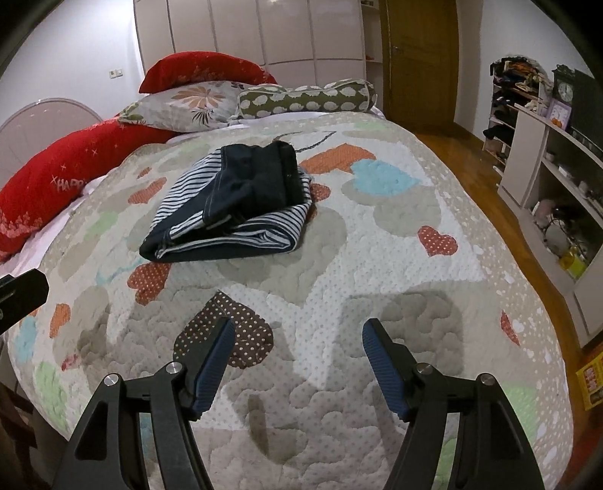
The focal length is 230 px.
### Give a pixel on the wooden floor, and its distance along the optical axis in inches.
column 480, row 180, 53 inches

